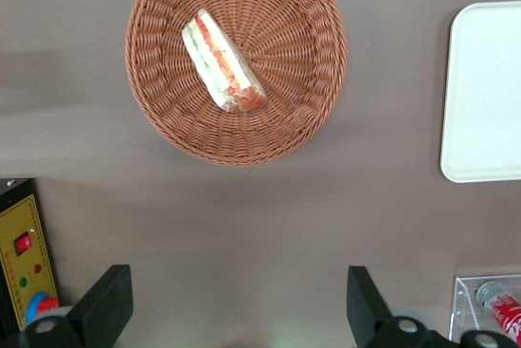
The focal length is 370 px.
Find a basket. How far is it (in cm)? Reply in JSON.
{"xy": [168, 102], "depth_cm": 53.1}
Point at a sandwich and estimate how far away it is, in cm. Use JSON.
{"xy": [222, 64], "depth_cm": 44.1}
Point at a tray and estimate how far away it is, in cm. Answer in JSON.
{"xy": [513, 93], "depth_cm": 54.9}
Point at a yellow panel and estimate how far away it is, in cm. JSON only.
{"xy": [10, 254], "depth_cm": 51.9}
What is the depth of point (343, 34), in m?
0.470
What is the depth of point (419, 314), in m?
0.655
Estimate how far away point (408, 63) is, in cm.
53.7
